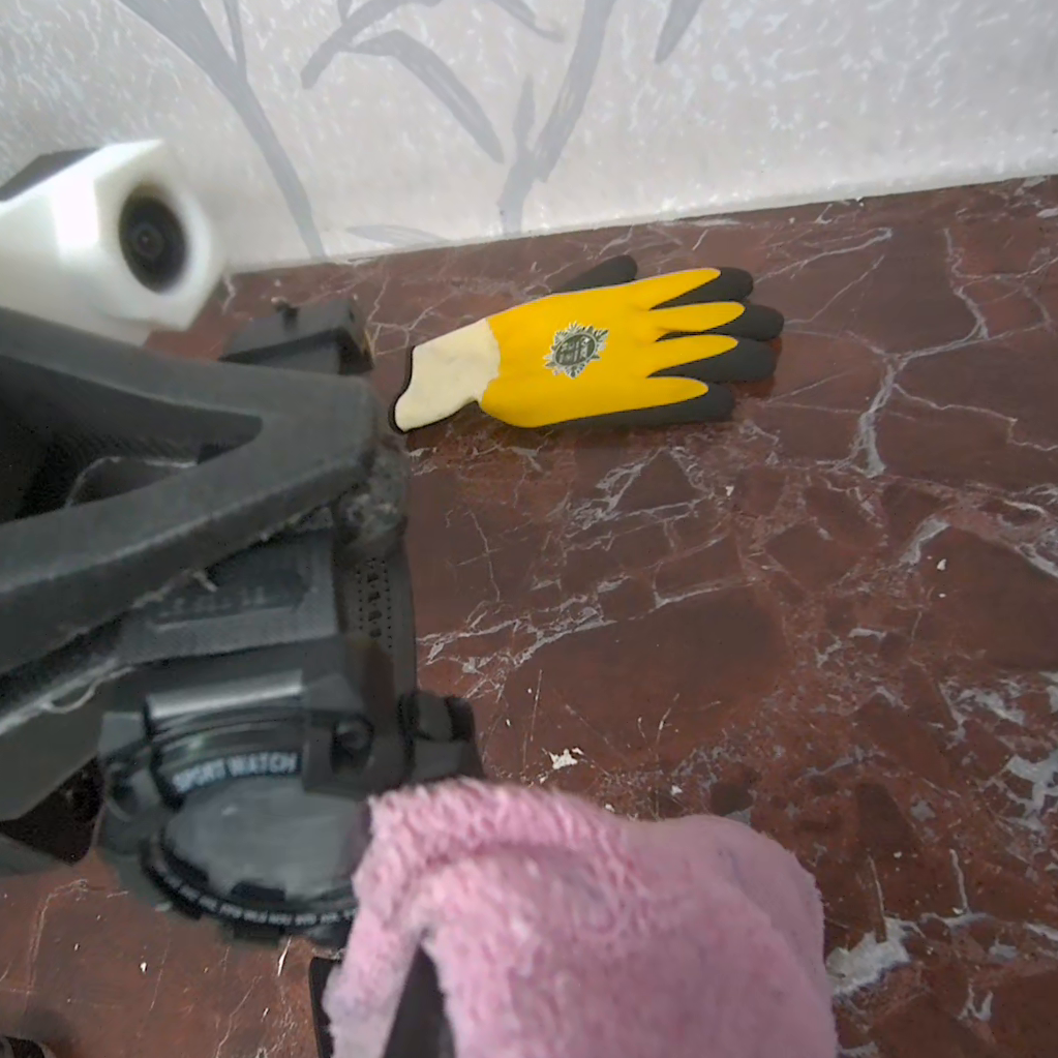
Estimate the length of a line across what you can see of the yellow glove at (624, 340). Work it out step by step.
True size ≈ 23.4 cm
Edges: (417, 346), (776, 337)
Size in the image = sqrt((776 - 417)^2 + (346 - 337)^2) = 359 px
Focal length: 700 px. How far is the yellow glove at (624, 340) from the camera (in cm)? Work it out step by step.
Distance = focal length * true size / size in the image = 700 * 23.4 / 359 = 45.6 cm
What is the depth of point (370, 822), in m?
0.09
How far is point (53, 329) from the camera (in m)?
0.11
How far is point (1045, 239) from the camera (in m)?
0.41
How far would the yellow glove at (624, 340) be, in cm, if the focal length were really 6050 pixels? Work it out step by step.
Distance = focal length * true size / size in the image = 6050 * 23.4 / 359 = 394.3 cm
